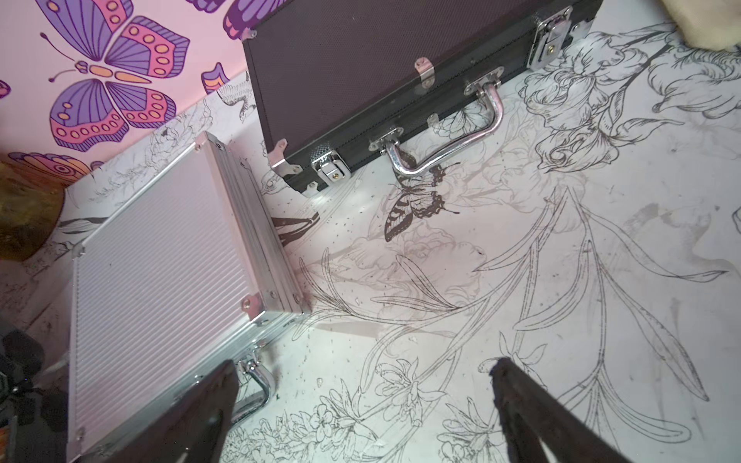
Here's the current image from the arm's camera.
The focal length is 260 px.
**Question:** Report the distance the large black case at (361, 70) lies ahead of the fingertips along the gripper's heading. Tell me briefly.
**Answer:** Approx. 8.0 in.

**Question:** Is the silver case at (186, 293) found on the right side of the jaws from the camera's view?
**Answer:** no

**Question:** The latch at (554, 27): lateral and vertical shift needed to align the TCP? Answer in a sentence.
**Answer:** 5.8 in to the right and 5.0 in up should do it.

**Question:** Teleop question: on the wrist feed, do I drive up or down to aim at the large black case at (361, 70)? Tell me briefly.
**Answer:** Up, toward the large black case at (361, 70).

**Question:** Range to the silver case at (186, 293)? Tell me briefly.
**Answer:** 8.8 in or so.

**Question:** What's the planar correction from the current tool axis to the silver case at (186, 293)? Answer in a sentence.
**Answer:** In the gripper's frame, pointing the fingers straight at the silver case at (186, 293) calls for a shift of 6.1 in to the left and 2.3 in down.

